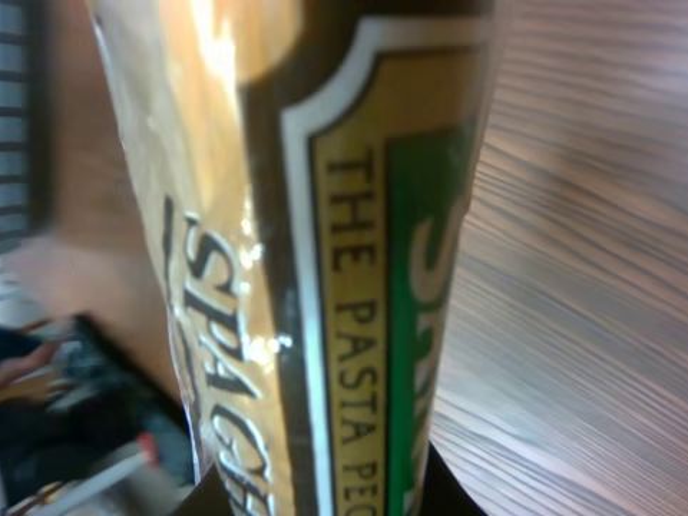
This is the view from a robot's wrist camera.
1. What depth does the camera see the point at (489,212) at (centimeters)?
About 28.3 cm.
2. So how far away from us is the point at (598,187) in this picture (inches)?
9.8 in or so.
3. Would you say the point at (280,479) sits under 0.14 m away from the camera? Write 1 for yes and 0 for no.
1
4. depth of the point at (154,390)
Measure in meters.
Close to 0.499 m.
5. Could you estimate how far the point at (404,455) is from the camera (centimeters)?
I'd estimate 6.3 cm.
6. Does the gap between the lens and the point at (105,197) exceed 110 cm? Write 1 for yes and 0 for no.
0
